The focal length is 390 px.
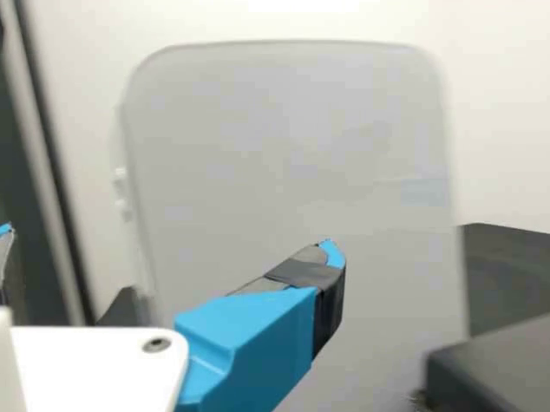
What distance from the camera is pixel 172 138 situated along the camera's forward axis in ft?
0.81

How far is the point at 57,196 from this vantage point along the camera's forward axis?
114.8cm

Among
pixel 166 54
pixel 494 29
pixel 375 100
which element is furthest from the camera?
pixel 494 29

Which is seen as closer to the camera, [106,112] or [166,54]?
[166,54]

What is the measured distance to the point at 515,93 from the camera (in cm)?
100.3

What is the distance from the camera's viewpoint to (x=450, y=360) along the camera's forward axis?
0.29 metres

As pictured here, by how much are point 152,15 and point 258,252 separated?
1079mm

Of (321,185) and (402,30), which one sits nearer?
(321,185)

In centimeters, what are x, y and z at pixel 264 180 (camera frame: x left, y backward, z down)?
(0.8, -27.1, -1.8)

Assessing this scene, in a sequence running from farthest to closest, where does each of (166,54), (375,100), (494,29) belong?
(494,29) > (375,100) > (166,54)

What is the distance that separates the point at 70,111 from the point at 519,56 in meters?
1.21

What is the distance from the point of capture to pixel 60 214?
114.8cm

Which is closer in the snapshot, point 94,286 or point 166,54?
point 166,54

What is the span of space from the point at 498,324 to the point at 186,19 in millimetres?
1073

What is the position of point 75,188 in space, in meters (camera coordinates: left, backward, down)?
(0.583, -1.147, -0.051)

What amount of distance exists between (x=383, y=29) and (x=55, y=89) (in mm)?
960

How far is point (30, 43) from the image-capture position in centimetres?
110.5

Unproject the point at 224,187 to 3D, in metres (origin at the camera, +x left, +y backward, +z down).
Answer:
(0.034, -0.261, -0.012)

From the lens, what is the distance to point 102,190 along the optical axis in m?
1.15

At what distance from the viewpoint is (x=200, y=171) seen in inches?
10.03

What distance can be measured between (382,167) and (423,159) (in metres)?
0.04

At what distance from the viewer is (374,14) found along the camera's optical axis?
114.5 cm

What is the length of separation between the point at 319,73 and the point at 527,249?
2.695 ft
